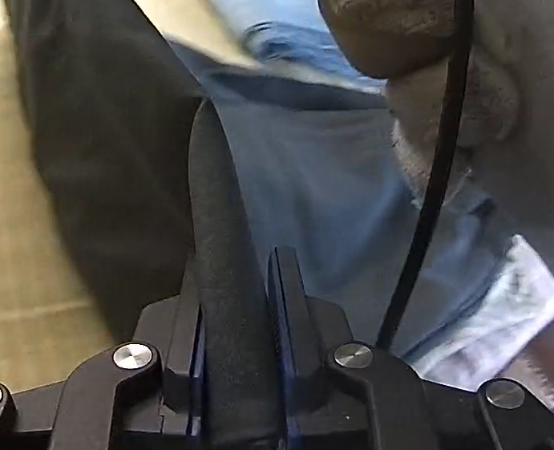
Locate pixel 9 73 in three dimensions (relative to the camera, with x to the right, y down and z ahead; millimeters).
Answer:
(-154, -82, 243)

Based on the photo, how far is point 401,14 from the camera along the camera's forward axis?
0.099m

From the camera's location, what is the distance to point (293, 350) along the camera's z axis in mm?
89

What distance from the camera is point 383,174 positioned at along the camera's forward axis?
367 mm

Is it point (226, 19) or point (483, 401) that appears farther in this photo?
point (226, 19)

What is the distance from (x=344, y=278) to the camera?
29.0 cm

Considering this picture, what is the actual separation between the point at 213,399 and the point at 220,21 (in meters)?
0.416

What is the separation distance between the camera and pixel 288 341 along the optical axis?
9.2 centimetres

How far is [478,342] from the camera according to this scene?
357mm

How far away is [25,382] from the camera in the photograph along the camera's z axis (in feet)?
0.526

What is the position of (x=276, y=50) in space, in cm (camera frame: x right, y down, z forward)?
(0.0, -16.0, 43.5)

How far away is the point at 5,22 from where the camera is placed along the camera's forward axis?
265 mm

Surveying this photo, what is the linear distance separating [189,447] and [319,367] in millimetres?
26

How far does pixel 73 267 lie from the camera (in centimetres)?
20.1

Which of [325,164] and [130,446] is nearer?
[130,446]

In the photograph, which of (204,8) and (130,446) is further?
(204,8)

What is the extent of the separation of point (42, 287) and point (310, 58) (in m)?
0.354

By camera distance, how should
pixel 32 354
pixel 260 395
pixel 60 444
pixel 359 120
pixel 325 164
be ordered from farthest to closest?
pixel 359 120 > pixel 325 164 > pixel 32 354 > pixel 260 395 > pixel 60 444

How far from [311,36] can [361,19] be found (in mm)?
387

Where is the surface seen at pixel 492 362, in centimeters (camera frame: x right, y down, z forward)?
(16.9, 11.4, 35.5)

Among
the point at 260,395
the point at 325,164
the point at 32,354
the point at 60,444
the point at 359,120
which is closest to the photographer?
the point at 60,444

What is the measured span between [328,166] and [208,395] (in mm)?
263

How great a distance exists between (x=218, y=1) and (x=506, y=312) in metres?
0.385
